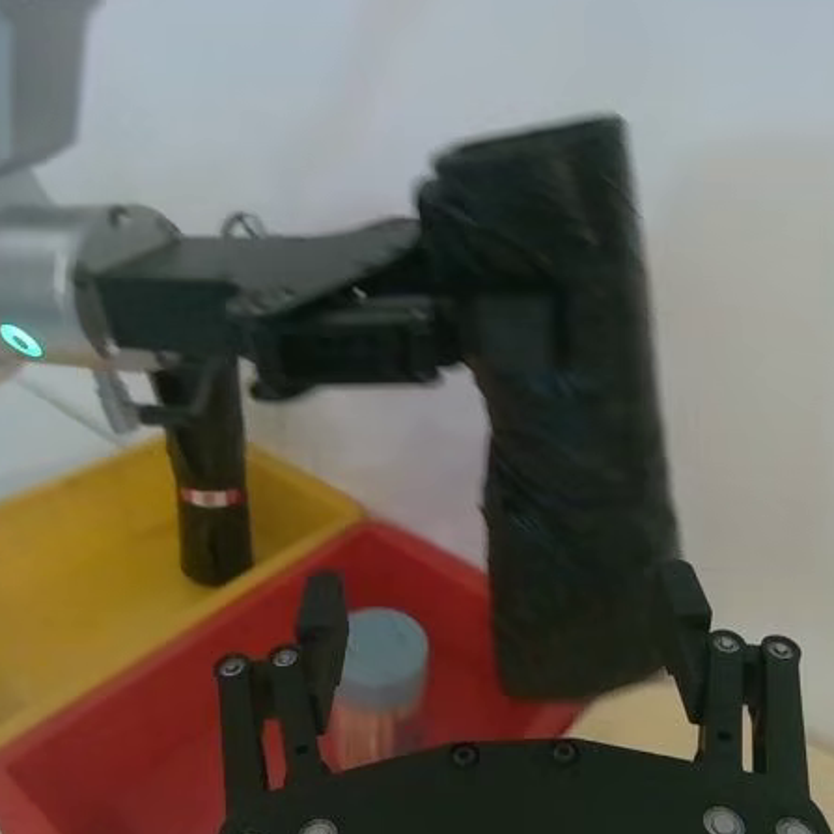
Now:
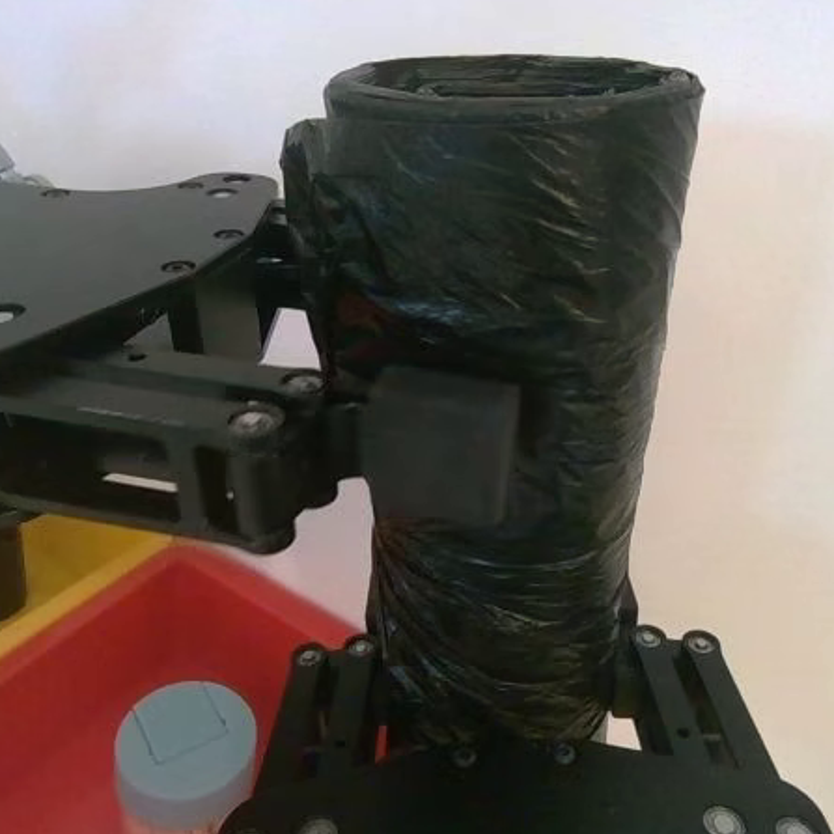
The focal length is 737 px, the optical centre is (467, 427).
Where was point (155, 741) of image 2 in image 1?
[356, 644]
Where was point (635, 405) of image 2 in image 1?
[619, 311]
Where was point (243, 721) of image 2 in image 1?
[417, 634]
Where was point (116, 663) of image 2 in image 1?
hidden
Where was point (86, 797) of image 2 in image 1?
hidden
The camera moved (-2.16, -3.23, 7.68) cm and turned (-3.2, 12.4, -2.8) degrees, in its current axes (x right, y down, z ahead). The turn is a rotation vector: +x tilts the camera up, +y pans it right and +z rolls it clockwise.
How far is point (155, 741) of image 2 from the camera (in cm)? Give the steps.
Same point in image 1: (356, 644)
Lens distortion: small
Without the rotation = (356, 644) rotated by (3.2, -12.4, 2.8) degrees = (177, 601)
Disparity in y = 601 - 741 = -140 px
Pixels from centre = 601 - 427 = 174 px
Depth = (focal length * move down - pixels from centre * move ahead) / disparity = (737 * (-3.23) - 174 * 7.68) / (-140) = (-2380.51 - 1336.32) / (-140) = -3716.83 / (-140) = 26.5 cm
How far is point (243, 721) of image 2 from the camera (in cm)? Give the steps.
Same point in image 1: (417, 634)
Lens distortion: small
Without the rotation = (417, 634) rotated by (3.2, -12.4, 2.8) degrees = (244, 591)
Disparity in y = 591 - 721 = -130 px
Pixels from centre = 591 - 427 = 164 px
Depth = (focal length * move down - pixels from centre * move ahead) / disparity = (737 * (-3.23) - 164 * 7.68) / (-130) = (-2380.51 - 1259.52) / (-130) = -3640.03 / (-130) = 28.0 cm
